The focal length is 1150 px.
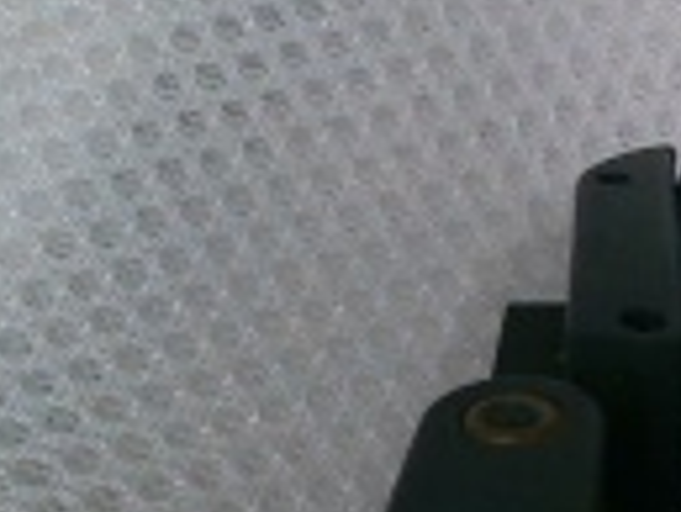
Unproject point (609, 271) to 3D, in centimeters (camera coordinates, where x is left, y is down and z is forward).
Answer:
(-2.0, 0.1, 8.4)

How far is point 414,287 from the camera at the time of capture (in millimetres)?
112

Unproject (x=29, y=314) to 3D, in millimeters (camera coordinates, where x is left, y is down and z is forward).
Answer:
(30, 6, 127)

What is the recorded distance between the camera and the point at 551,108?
112 mm

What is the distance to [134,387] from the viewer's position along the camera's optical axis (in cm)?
12.4

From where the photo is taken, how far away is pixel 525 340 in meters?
0.091

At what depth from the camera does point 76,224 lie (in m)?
0.128

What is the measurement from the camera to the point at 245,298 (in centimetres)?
12.3

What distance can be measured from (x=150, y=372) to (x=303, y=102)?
0.031m

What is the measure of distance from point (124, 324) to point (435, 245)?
0.108 ft

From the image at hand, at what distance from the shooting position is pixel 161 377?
0.404 feet

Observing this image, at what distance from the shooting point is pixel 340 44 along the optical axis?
0.125 meters

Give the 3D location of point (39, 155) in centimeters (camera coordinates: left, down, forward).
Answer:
(3.0, -1.0, 13.1)

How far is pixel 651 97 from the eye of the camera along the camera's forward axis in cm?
10.2
